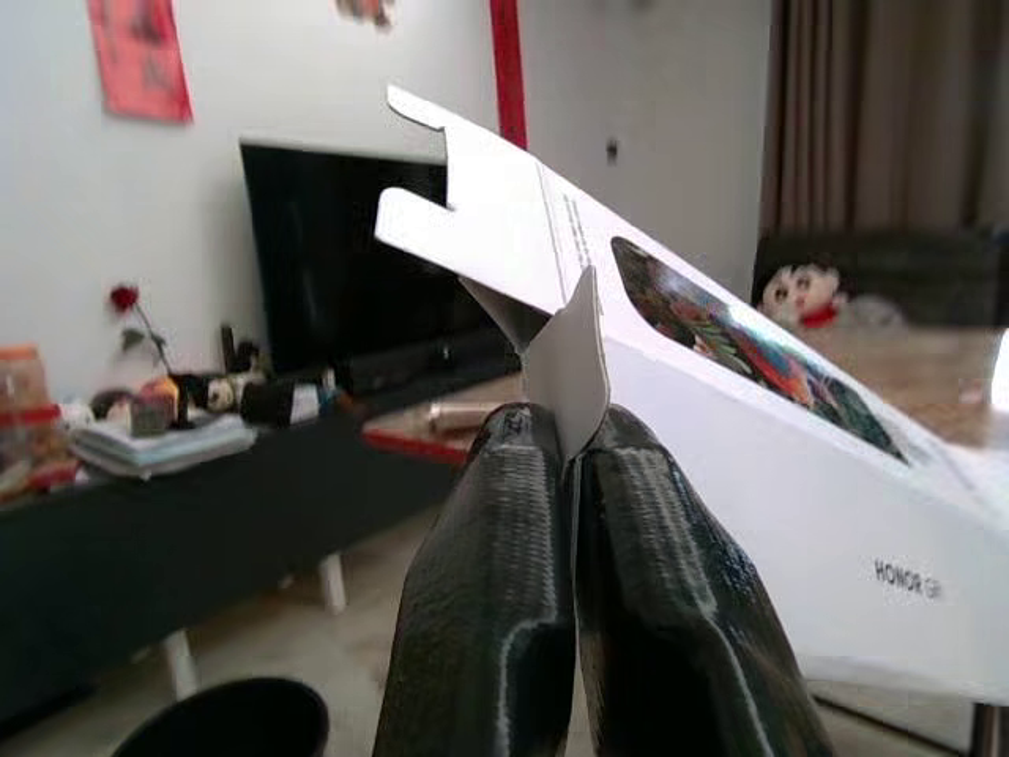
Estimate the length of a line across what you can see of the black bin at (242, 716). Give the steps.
Physical size ≈ 24.5 cm
Edges: (153, 716), (328, 716)
Apparent size = 328 - 153 = 175 px
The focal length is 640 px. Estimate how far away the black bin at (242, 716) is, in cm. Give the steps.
Distance from the camera = focal length * physical size / apparent size = 640 * 24.5 / 175 = 89.6 cm
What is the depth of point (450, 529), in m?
0.065
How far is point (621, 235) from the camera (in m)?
0.173
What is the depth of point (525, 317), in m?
0.118
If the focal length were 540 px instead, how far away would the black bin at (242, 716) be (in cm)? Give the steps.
Distance from the camera = focal length * physical size / apparent size = 540 * 24.5 / 175 = 75.6 cm
